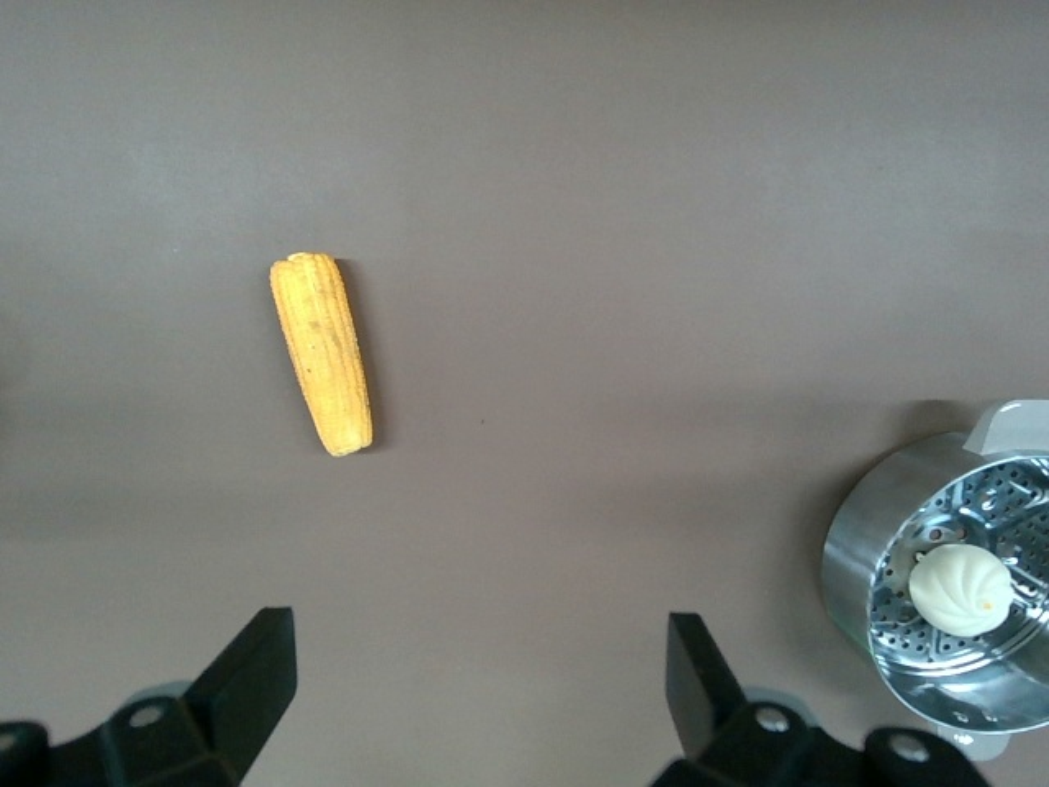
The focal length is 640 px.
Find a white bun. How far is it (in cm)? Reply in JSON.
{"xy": [964, 587], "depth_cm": 52.7}
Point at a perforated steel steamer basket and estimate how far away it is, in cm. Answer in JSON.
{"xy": [867, 558], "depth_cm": 49.1}
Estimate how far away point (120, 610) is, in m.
0.552
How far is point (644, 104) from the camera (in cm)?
48.5
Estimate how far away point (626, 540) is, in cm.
55.5
